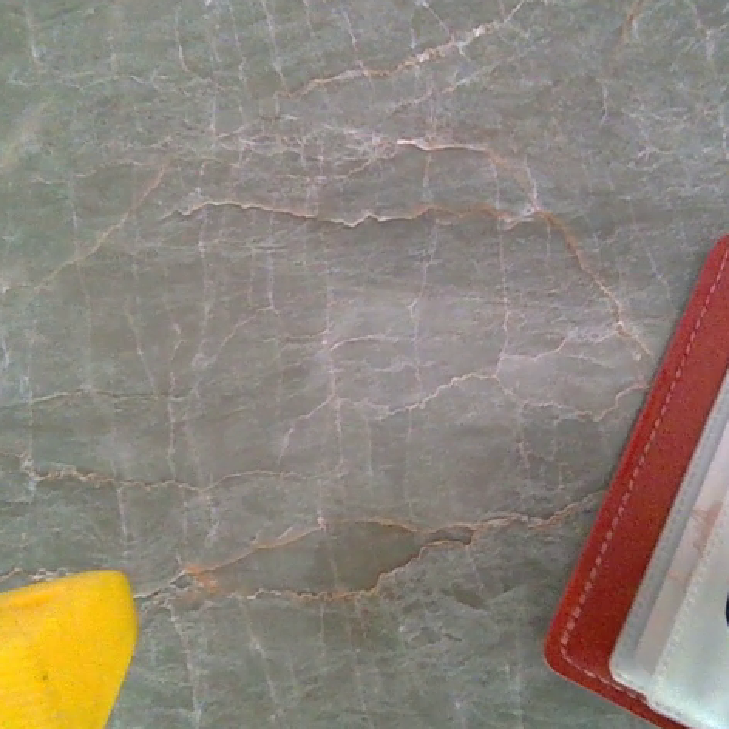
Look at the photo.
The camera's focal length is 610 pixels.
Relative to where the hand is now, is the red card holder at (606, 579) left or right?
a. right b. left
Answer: a.
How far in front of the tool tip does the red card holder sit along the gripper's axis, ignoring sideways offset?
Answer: 3 centimetres.
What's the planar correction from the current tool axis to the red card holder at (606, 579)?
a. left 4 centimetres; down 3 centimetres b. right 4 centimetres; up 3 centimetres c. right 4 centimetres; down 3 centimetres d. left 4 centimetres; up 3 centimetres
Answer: c.
